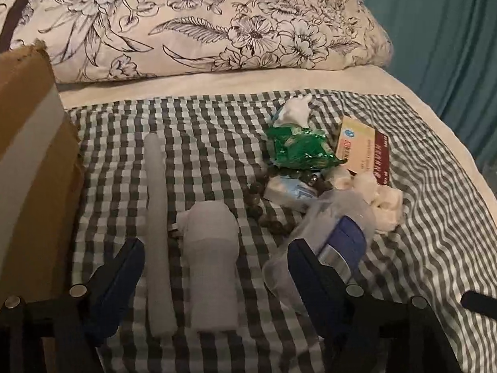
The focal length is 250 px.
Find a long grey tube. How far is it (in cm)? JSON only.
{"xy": [158, 224], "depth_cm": 21.1}
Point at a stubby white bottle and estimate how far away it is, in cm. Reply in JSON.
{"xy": [212, 256], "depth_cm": 16.8}
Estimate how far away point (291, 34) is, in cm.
40.0
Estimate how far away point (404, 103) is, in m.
0.38
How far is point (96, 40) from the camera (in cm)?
31.7
